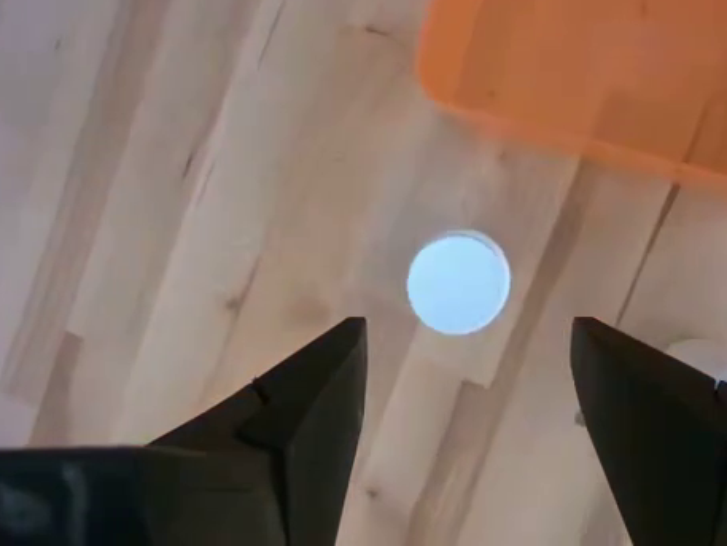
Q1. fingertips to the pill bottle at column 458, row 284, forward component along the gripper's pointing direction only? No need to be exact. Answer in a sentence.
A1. The forward offset of the pill bottle at column 458, row 284 from the gripper's fingertips along the tool axis is 3 inches.

